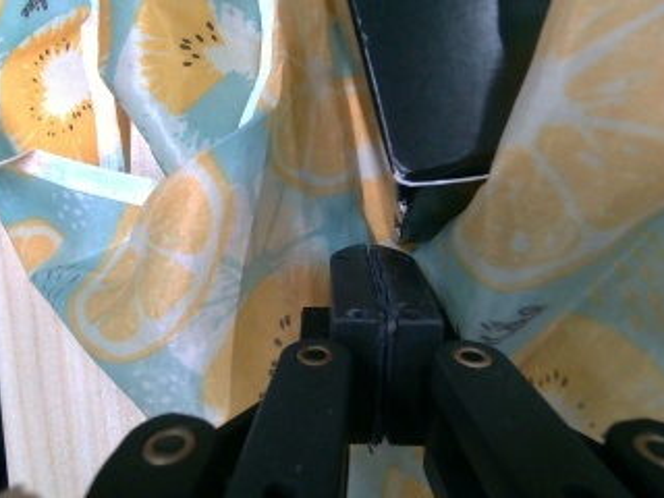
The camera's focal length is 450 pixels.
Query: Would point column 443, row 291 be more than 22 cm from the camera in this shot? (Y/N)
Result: N
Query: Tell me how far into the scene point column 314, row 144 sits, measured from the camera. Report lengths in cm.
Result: 9.1 cm
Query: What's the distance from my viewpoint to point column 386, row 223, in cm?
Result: 10.3 cm
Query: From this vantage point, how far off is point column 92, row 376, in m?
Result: 0.113 m
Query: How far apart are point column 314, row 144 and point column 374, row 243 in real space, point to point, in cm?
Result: 2.8 cm
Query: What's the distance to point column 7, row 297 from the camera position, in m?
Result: 0.119 m
